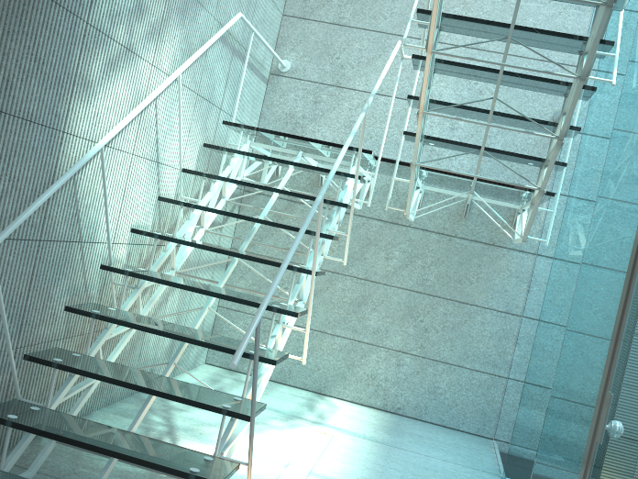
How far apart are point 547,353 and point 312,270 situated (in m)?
1.27

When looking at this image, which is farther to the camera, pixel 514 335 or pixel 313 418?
pixel 514 335

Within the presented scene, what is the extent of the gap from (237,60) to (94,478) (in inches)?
105

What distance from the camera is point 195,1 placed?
390 centimetres

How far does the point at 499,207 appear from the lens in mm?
5238

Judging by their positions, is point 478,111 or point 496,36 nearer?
point 496,36

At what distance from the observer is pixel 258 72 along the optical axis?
5.24m

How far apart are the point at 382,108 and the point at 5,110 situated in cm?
319

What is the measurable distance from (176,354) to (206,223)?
117 cm

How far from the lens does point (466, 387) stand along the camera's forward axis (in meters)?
5.25

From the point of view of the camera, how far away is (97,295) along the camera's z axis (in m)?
3.53

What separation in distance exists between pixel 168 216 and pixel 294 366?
1.70 metres

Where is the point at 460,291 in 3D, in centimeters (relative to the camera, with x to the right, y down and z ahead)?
(91, 33, 527)

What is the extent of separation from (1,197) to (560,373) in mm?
2178

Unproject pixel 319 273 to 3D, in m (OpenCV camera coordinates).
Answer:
(0.00, 0.14, 3.41)

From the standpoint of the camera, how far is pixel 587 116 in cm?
423

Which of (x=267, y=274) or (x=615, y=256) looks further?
(x=267, y=274)

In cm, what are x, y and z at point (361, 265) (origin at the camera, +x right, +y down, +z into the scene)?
(28, 17, 537)

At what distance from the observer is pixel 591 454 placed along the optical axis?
234cm

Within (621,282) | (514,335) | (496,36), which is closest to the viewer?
(621,282)

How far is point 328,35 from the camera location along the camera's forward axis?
5.44 m

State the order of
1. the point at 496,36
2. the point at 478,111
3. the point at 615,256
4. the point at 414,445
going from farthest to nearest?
1. the point at 414,445
2. the point at 478,111
3. the point at 496,36
4. the point at 615,256

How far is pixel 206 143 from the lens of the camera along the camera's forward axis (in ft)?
13.6
